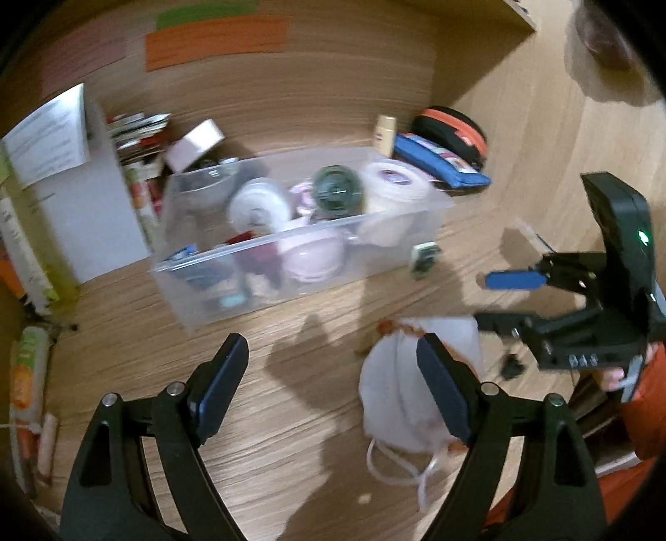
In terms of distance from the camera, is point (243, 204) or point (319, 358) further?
point (243, 204)

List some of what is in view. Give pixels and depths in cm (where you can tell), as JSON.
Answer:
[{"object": "white drawstring pouch", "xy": [400, 400]}, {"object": "wooden desk", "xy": [291, 415], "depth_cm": 14.5}]

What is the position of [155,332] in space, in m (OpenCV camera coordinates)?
(-0.153, 0.053, 0.174)

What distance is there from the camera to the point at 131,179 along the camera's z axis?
19.0 cm

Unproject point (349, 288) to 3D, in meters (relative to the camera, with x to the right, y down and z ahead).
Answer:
(0.012, 0.016, 0.230)

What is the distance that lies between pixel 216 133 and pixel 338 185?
18.1 centimetres

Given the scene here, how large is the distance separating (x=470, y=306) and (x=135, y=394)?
30.1 cm

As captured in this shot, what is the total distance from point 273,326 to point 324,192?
110 millimetres

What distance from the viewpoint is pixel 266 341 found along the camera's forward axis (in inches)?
7.27

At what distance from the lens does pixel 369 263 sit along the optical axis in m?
0.225

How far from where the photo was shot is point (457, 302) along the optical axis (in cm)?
22.4

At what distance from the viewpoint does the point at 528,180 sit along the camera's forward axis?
321 mm

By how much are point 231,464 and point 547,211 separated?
0.502 metres

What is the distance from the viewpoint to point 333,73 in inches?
12.48

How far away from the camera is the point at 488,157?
0.374 metres

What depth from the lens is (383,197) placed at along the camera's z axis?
189 mm

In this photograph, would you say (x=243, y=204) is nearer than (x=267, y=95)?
Yes

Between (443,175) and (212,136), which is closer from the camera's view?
(212,136)
